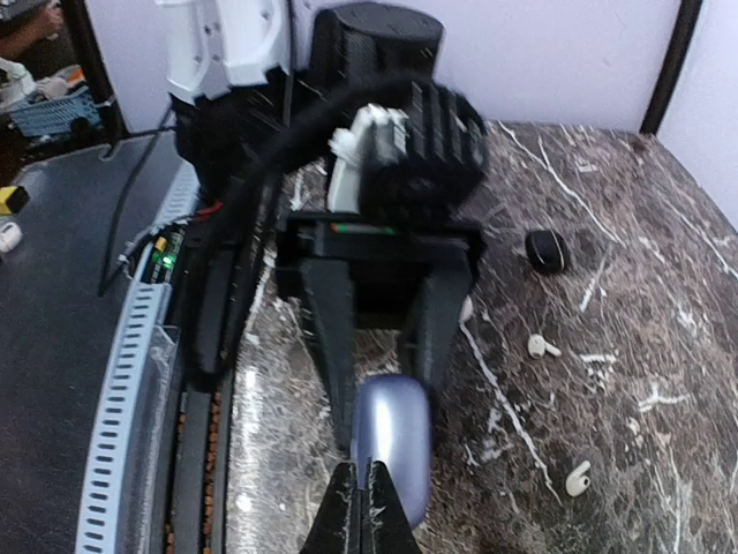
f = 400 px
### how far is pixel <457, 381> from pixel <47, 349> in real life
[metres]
Just about 0.399 m.

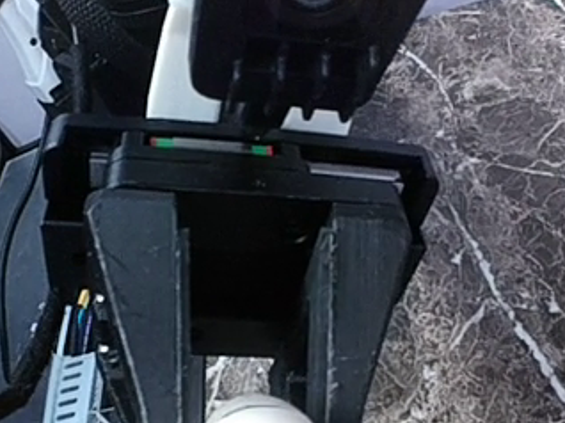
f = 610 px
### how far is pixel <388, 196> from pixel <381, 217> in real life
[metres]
Just about 0.009 m.

